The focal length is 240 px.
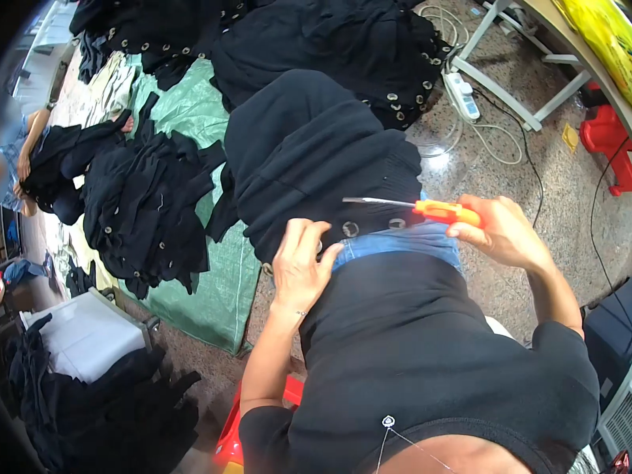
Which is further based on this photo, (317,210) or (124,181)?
(124,181)

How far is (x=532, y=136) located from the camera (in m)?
0.535

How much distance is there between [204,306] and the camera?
0.941m

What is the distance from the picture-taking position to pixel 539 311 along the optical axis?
0.735 feet

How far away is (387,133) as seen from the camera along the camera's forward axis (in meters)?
0.335

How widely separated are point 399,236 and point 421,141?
458 millimetres

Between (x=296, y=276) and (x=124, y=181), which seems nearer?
(x=296, y=276)

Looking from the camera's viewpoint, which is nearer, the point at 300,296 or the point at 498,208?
the point at 498,208

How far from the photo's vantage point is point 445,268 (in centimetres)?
34.2

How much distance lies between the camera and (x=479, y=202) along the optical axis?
0.232 meters

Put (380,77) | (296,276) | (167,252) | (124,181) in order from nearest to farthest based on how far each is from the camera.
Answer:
(296,276) < (380,77) < (124,181) < (167,252)

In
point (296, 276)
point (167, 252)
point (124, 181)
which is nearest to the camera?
point (296, 276)

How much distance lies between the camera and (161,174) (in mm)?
675

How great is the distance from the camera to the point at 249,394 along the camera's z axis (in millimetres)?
320

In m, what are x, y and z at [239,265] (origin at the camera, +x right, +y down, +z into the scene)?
(-0.286, 0.103, 0.868)

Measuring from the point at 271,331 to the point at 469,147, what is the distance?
74.3 cm

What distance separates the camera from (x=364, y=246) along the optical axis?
37.0cm

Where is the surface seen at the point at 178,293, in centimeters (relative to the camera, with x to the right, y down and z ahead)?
(-62.4, 24.9, 95.1)

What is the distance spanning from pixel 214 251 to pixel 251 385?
645mm

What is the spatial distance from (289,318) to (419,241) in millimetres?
230

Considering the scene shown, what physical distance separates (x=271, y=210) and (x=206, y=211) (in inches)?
22.40

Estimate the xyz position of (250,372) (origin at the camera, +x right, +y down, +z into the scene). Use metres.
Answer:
(-0.107, 0.212, 0.331)

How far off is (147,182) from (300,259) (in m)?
0.675
